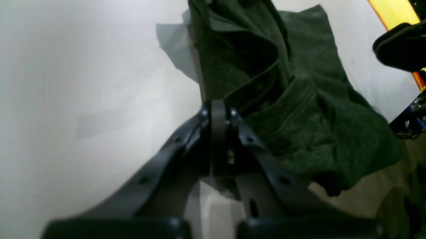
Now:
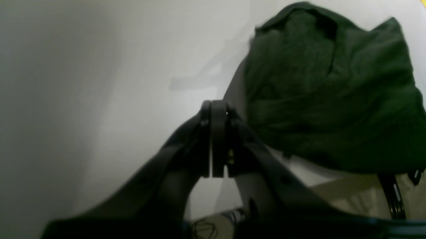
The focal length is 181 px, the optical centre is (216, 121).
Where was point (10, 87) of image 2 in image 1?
out of view
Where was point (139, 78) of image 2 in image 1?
out of view
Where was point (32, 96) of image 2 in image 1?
out of view
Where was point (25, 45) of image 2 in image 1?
out of view
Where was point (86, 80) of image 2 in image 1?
out of view
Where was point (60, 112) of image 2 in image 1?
out of view
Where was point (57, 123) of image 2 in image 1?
out of view
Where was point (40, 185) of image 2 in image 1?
out of view
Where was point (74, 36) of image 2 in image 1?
out of view
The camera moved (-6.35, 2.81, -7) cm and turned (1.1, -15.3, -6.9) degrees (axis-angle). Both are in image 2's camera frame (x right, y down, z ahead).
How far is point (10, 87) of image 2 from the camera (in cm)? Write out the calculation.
In image 1: out of view, so can't triangulate
Estimated depth ≈ 16.5 cm
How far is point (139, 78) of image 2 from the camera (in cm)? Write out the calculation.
In image 1: out of view, so can't triangulate
Estimated depth ≈ 19.2 cm
